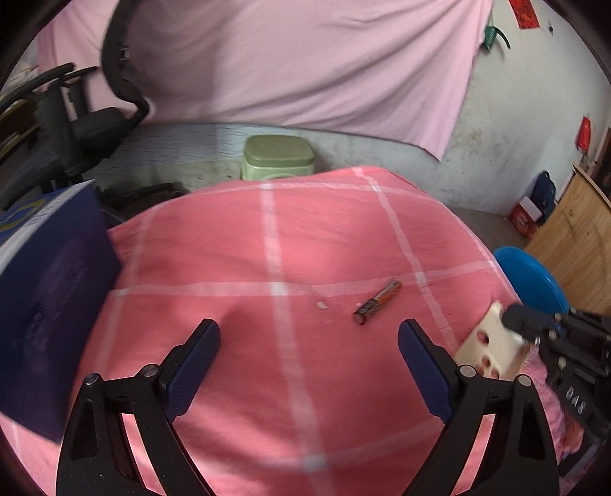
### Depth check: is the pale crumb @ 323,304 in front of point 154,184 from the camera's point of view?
yep

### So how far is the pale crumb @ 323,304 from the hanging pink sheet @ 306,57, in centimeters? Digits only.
85.3

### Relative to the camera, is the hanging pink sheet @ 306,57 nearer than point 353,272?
nope

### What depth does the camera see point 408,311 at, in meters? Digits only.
0.144

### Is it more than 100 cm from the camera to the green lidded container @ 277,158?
nope

